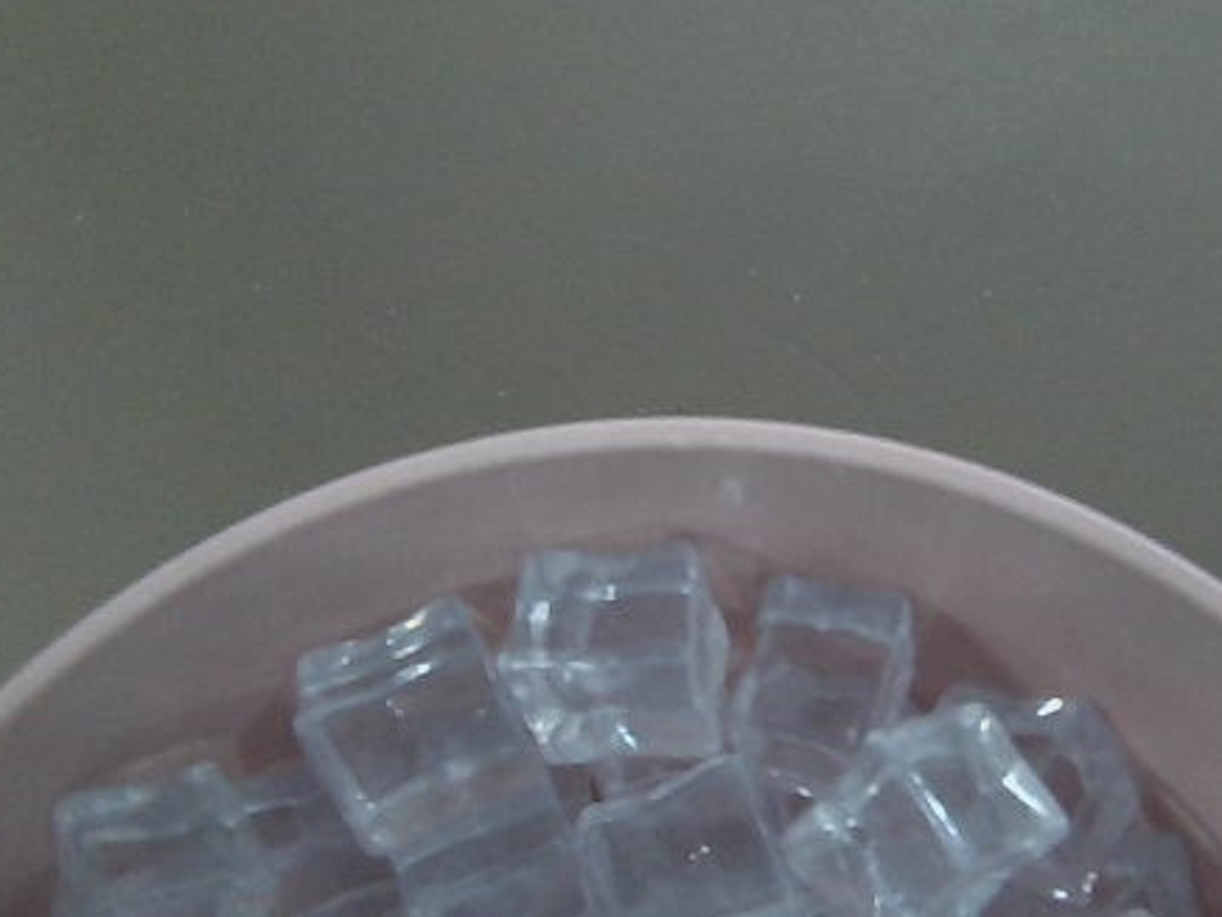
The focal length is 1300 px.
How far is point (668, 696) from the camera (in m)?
0.163
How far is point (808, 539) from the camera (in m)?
0.158
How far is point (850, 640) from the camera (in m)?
0.168
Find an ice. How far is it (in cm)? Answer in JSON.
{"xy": [713, 884], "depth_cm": 16.3}
